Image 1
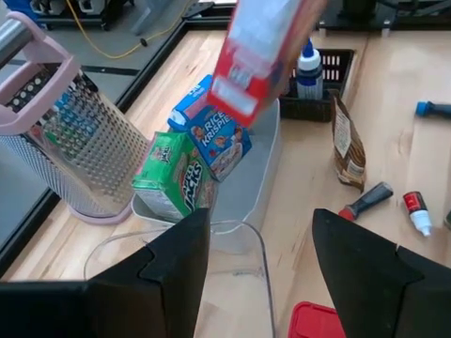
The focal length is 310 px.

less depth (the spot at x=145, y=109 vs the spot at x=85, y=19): spot at x=145, y=109
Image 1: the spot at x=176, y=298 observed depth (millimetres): 69
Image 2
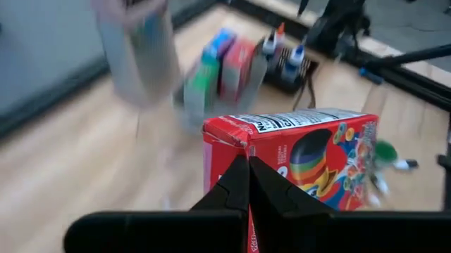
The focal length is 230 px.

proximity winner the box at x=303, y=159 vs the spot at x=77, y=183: box at x=303, y=159
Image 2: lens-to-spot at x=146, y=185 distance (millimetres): 391
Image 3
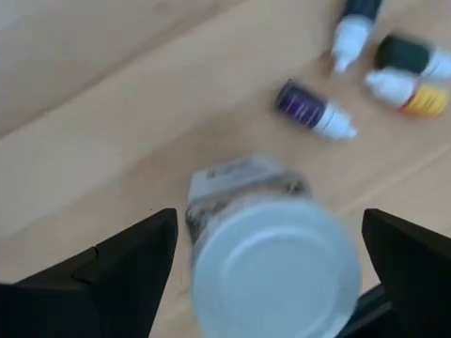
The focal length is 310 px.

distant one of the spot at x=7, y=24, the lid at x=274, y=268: spot at x=7, y=24
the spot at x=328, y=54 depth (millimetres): 176
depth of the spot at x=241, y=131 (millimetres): 180
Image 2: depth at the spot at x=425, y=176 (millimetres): 468
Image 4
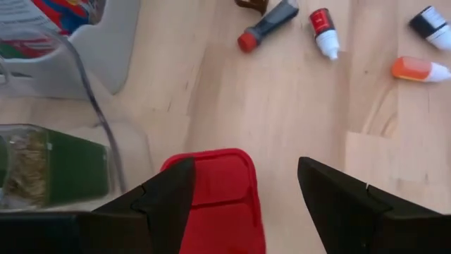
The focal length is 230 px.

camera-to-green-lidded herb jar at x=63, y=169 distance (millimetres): 127
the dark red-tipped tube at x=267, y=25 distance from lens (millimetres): 207
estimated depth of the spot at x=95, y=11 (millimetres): 184
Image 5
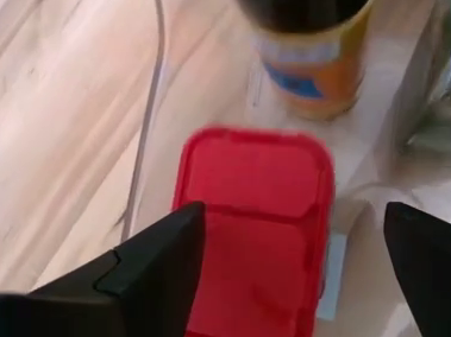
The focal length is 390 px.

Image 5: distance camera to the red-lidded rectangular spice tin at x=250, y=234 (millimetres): 112
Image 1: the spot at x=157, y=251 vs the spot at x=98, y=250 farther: spot at x=98, y=250
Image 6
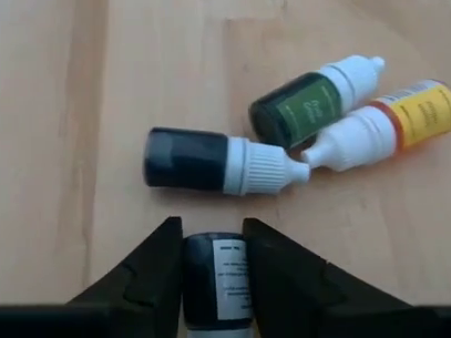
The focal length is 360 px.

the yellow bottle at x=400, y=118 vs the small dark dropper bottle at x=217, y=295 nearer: small dark dropper bottle
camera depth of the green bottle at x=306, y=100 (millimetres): 102
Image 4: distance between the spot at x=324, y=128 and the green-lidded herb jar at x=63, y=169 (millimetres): 197
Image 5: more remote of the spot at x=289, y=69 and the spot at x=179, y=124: spot at x=179, y=124
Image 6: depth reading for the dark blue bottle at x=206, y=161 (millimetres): 95
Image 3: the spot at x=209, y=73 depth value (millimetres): 174
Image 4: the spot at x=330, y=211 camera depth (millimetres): 79
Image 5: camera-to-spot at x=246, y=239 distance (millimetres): 112
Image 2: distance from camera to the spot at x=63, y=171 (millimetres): 387
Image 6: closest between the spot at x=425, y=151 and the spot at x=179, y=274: spot at x=179, y=274
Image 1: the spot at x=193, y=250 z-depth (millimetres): 81
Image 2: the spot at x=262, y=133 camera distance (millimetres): 112
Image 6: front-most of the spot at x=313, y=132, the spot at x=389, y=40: spot at x=313, y=132
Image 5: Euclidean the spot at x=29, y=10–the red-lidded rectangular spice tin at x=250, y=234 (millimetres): 230
